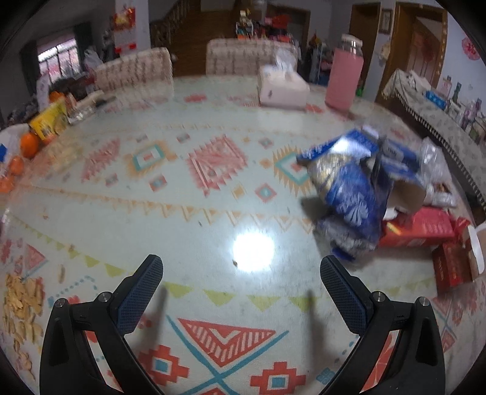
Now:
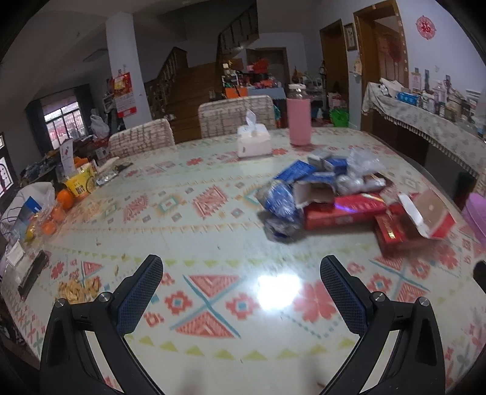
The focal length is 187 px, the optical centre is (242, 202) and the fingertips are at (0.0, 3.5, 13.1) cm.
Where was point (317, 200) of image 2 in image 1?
[400, 208]
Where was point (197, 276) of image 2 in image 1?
[194, 323]
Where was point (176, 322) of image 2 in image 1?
out of view
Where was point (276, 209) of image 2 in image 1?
[347, 210]
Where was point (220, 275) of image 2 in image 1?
[239, 325]
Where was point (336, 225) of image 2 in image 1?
[404, 246]
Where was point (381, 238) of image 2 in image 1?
[442, 275]
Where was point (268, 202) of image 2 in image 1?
[336, 195]
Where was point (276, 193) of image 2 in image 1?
[347, 178]
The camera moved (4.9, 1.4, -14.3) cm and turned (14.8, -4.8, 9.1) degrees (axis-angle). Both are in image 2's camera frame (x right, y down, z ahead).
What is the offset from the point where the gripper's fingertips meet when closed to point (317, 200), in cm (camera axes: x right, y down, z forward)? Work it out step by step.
Match in image 1: (400, 208)
Lens distortion: too large to triangulate
Estimated depth ≈ 24.8 cm
Right of the camera ≈ 10.5 cm
Down from the camera ≈ -0.3 cm
From the fingertips = (right, down, depth) - fingertips = (10.5, -0.3, 24.8) - (0.0, 3.5, 13.1) = (10.5, -3.8, 11.7) cm
Between the fingers? no
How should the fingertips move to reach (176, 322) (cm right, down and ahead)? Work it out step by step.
Match in image 1: out of view, so can't triangulate
Estimated depth ≈ 17.3 cm
Right of the camera ≈ -7.5 cm
Down from the camera ≈ 13.9 cm
From the fingertips = (right, down, depth) - fingertips = (-7.5, 13.9, 17.3) - (0.0, 3.5, 13.1) = (-7.5, 10.4, 4.2) cm
Between the fingers? no
